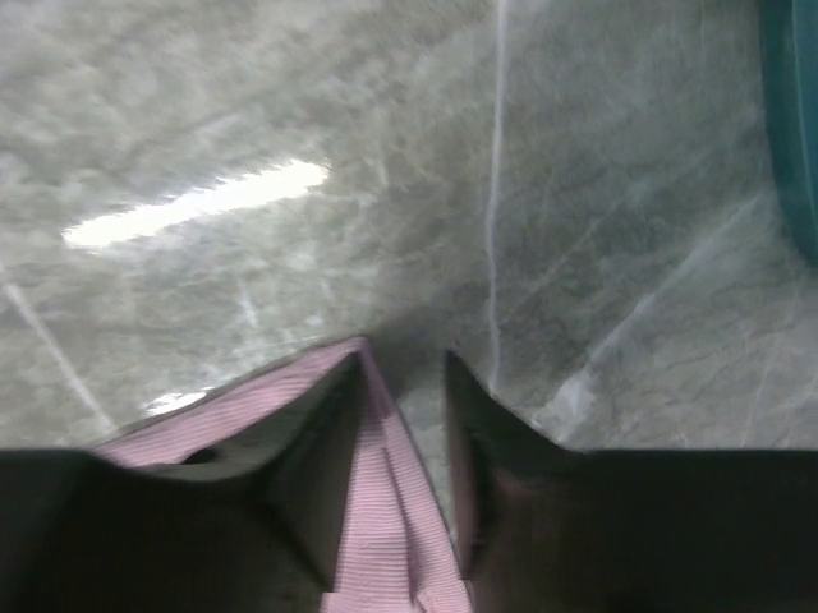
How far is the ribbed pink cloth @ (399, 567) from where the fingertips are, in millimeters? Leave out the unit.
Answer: 87
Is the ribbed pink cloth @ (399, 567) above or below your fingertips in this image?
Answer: below
